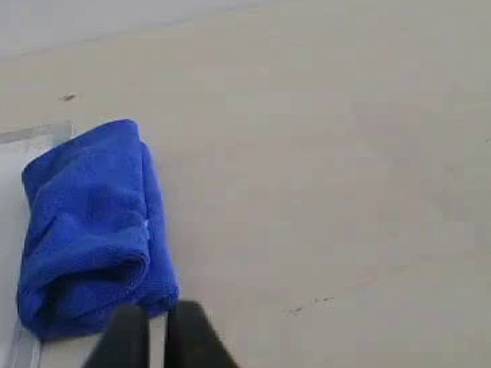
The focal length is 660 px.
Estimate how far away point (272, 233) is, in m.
0.39
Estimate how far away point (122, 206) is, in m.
0.40
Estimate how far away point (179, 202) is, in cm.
43.5
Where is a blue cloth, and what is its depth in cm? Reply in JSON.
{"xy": [96, 255], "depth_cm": 34.7}
